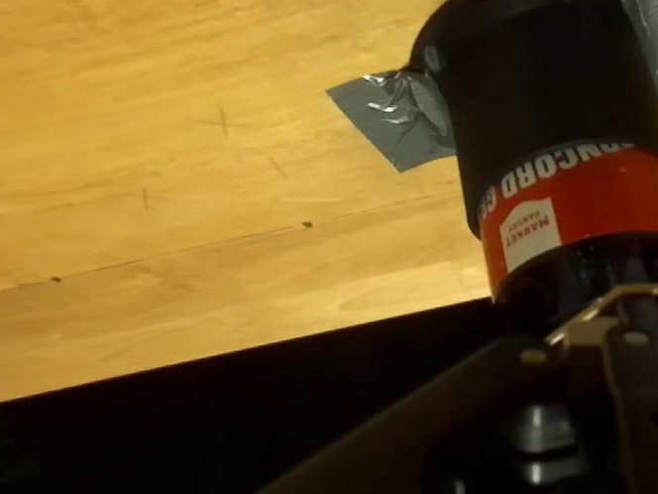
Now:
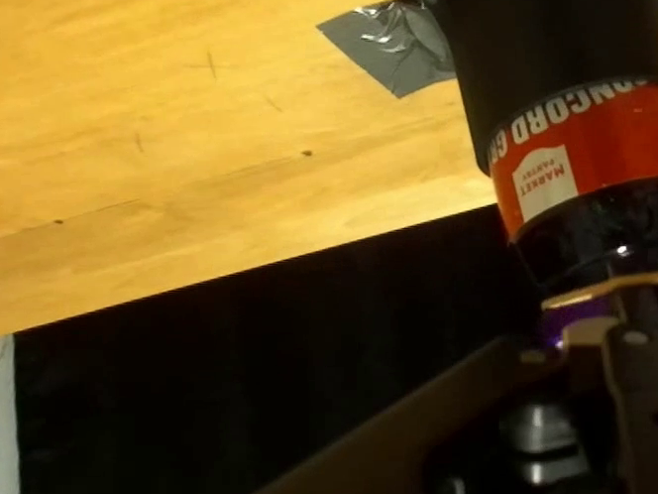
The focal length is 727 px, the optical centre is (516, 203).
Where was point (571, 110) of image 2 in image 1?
[558, 166]
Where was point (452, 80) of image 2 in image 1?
[452, 156]
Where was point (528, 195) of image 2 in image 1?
[513, 246]
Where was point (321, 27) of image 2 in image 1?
[330, 92]
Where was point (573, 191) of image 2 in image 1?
[556, 241]
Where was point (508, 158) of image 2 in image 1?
[497, 212]
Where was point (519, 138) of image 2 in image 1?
[508, 192]
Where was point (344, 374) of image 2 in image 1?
hidden
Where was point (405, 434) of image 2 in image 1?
on the gripper
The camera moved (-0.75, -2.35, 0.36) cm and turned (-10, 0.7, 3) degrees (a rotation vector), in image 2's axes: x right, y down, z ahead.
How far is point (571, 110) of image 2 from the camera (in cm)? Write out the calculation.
Match in image 1: (558, 166)
Lens distortion: small
Without the rotation = (558, 166) rotated by (10, -0.7, -3) degrees = (545, 34)
Disparity in y = 34 − 110 = -76 px
Pixels from centre = 34 − 203 = -169 px
Depth = (focal length × move down − pixels from centre × move ahead) / disparity = (727 × (-2.35) − (-169) × 0.36) / (-76) = (-1708.45 − (-60.84)) / (-76) = -1647.61 / (-76) = 21.7 cm
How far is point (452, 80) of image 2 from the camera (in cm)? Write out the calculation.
Match in image 1: (452, 156)
Lens distortion: small
Without the rotation = (452, 156) rotated by (10, -0.7, -3) degrees = (435, 30)
Disparity in y = 30 − 80 = -50 px
Pixels from centre = 30 − 203 = -173 px
Depth = (focal length × move down − pixels from centre × move ahead) / disparity = (727 × (-2.35) − (-173) × 0.36) / (-50) = (-1708.45 − (-62.28)) / (-50) = -1646.17 / (-50) = 32.9 cm
